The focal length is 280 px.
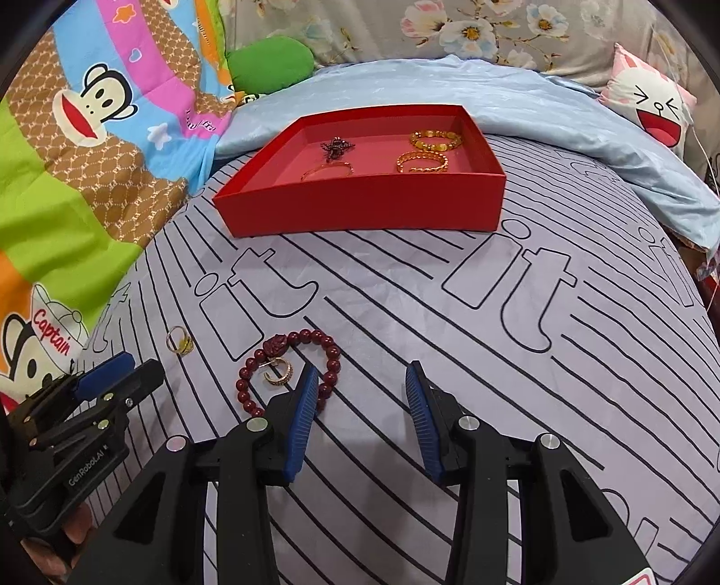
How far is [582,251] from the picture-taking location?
0.17 metres

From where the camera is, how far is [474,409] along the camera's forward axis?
0.13 m

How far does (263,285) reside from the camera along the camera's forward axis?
0.667 feet

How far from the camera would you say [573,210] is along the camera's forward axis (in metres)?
0.20

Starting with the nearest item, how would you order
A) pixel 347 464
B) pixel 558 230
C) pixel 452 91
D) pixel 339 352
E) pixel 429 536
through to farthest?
1. pixel 429 536
2. pixel 347 464
3. pixel 339 352
4. pixel 558 230
5. pixel 452 91

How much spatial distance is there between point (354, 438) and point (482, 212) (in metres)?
0.17

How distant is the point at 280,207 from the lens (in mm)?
211

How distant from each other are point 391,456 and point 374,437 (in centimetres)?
1.3

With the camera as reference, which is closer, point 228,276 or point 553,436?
point 553,436

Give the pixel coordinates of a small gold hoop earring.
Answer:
(280, 371)

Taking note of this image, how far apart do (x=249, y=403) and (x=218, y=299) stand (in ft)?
0.33

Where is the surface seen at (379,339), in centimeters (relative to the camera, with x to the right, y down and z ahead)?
(1.0, 2.1, 16.1)

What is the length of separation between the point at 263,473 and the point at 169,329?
188mm

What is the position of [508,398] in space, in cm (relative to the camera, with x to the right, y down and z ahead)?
(7.7, 5.0, 12.5)

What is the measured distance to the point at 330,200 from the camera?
0.20m

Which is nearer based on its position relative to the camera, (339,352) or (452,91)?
(339,352)

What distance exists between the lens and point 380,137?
0.35 m

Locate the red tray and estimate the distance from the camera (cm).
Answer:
[360,212], 20.5 cm

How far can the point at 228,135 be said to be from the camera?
0.42m
